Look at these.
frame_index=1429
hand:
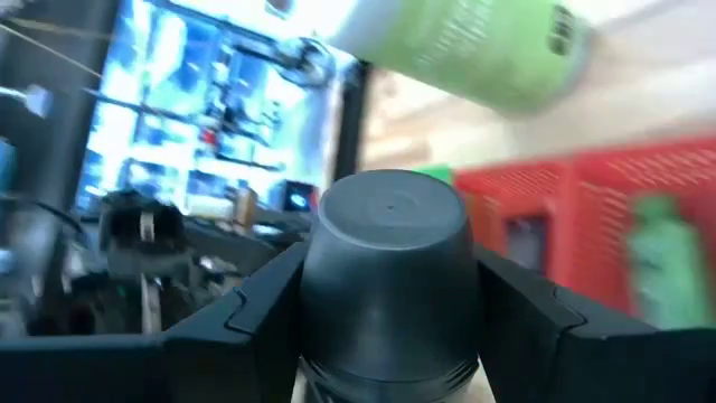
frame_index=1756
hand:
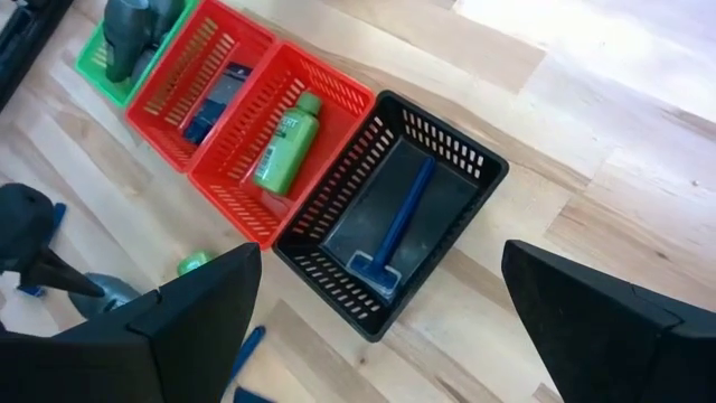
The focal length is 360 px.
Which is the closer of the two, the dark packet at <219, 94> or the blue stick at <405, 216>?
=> blue stick
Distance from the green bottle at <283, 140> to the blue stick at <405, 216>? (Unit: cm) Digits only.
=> 13.1
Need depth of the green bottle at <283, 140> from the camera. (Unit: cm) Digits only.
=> 33.4
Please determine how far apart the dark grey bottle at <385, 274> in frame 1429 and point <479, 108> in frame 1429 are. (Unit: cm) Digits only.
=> 38.7
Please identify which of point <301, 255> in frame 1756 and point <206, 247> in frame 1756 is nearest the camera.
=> point <301, 255> in frame 1756
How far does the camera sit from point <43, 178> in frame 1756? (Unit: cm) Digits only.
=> 48.5
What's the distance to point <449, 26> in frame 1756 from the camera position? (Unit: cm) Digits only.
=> 33.3
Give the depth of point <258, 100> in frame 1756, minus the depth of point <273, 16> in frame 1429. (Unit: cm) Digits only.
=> -405.4
